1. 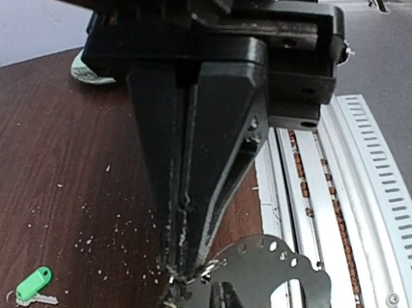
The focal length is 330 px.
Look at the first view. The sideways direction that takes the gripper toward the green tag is left.
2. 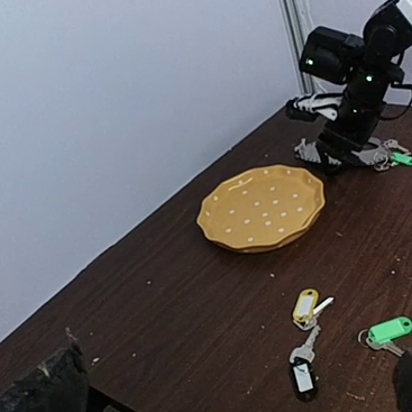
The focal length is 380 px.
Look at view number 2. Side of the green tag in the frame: right.
